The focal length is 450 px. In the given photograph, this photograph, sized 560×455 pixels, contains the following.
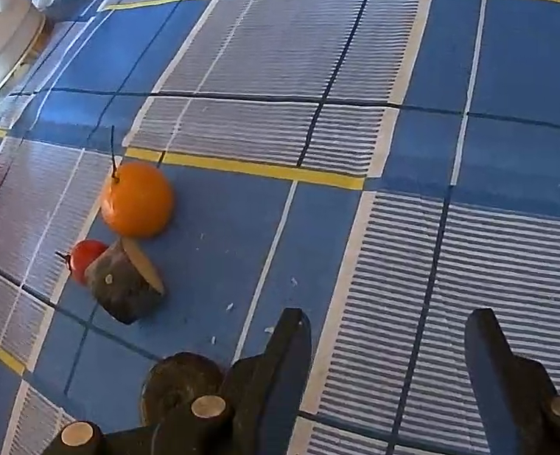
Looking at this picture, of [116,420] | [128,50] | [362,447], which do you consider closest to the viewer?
[362,447]

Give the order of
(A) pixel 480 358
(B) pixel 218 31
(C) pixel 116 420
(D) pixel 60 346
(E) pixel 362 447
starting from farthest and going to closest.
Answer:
(B) pixel 218 31
(D) pixel 60 346
(C) pixel 116 420
(E) pixel 362 447
(A) pixel 480 358

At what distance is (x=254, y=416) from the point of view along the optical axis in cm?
8.1

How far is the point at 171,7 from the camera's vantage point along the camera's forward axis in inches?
14.16

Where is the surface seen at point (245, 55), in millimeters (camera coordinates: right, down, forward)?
(-27, -114, 290)

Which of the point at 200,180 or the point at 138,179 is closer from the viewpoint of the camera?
the point at 138,179

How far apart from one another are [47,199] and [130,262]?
0.467ft

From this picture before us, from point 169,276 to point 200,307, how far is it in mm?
27

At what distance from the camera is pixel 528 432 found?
0.216 ft

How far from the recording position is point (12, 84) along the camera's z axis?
0.42 m

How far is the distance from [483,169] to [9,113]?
0.43 meters

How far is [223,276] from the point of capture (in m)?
0.22

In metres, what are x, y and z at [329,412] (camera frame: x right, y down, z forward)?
(0.017, 0.076, 0.174)

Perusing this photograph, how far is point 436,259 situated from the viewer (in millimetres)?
185

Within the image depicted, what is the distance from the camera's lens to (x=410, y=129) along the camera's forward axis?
0.713 ft

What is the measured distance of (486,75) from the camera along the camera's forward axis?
21.4 centimetres

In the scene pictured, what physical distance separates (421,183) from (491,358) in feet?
0.41

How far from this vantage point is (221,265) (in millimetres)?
225

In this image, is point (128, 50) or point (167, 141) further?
point (128, 50)

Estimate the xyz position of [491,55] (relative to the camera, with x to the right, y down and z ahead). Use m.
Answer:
(0.114, -0.096, 0.219)

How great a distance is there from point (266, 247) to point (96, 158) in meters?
0.16

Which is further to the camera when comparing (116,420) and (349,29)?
(349,29)

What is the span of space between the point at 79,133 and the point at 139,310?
0.570 ft
